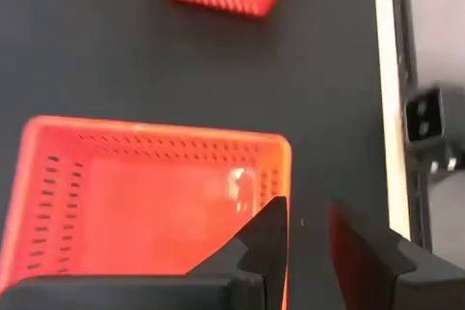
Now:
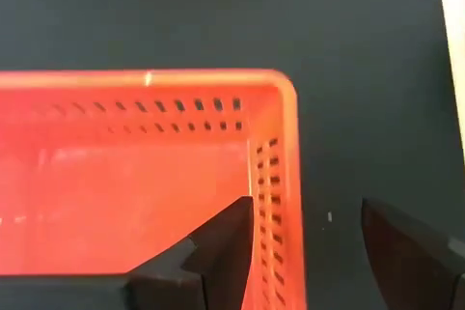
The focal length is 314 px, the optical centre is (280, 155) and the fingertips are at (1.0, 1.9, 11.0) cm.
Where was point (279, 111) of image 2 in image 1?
[280, 156]
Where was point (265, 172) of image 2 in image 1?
[267, 188]
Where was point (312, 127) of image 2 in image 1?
[296, 164]
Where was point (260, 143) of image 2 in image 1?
[265, 171]
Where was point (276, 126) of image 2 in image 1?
[277, 164]
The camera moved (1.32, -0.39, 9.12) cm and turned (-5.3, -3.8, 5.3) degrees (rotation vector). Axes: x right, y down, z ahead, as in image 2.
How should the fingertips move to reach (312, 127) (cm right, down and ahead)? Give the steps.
In image 1: (296, 164)
Lens distortion: small
Without the rotation = (296, 164) rotated by (5.3, 3.8, -5.3) degrees = (316, 132)
Parallax in y = 132 - 127 = 5 px, too small to triangulate
Estimated depth ~ 14.5 cm
Right of the camera = (x - centre x) * depth / focal length = (312 - 280) * 14.5 / 314 = 1.5 cm
Down from the camera = (y - centre y) * depth / focal length = (127 - 155) * 14.5 / 314 = -1.3 cm
From the fingertips = (right, down, depth) - fingertips = (1.5, -1.3, 14.5) - (1.0, 1.9, 11.0) = (0.5, -3.2, 3.5) cm
Would closing now pinch that exact spot? no
